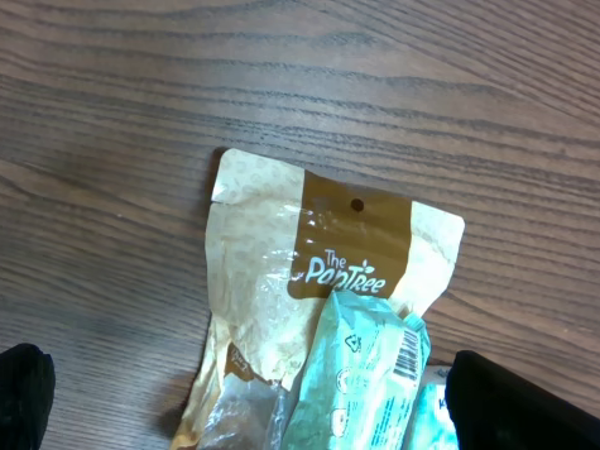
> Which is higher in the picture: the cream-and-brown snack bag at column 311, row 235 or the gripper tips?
the cream-and-brown snack bag at column 311, row 235
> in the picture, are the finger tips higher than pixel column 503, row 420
yes
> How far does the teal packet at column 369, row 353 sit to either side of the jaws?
61 mm right
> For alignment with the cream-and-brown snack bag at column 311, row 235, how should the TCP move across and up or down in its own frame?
32 mm right, then 21 mm down
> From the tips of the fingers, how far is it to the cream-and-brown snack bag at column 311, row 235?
114 mm
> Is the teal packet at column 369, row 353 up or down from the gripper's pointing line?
down
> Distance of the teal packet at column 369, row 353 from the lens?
201 mm
